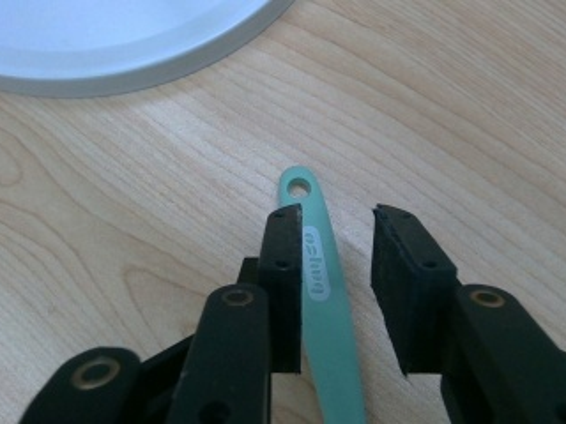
Let me know the depth of the spot at x=280, y=101. Answer in inches. Digits only.

5.8

Depth reading at the teal handle seen at x=321, y=292 in inches? Digits only.

4.9

The wooden table seen at x=506, y=113 closer than 3 in to the lens? Write 1 for yes and 0 for no.

0

What depth would a depth sensor at the camera report for the spot at x=510, y=216 in inches? Digits only.

5.3

Give me the range from the camera to the spot at x=112, y=306. Answer in inches. Digits only.

5.2

Q: distance between the spot at x=398, y=22 and the wooden table seen at x=506, y=113 in inches? Digits only.

2.2

Please tell me the depth of the spot at x=418, y=128 as seen from the camera. Answer in inches. Digits only.

5.6

